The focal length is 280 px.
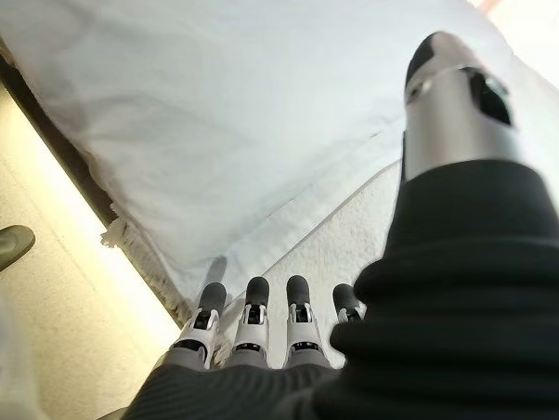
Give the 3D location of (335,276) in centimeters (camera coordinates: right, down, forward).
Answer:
(7.2, 8.5, 36.4)

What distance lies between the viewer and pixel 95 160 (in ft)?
1.280

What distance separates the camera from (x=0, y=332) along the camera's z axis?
486 mm

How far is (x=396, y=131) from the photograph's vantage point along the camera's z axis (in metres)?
0.393

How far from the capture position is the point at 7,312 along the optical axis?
19.85 inches

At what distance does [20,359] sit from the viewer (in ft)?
1.566

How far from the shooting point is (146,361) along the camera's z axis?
0.535m

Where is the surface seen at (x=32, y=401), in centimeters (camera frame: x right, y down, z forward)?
(-40.8, 31.7, 45.7)

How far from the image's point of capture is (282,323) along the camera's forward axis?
0.353 meters

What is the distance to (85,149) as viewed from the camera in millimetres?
386

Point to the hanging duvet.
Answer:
(214, 111)
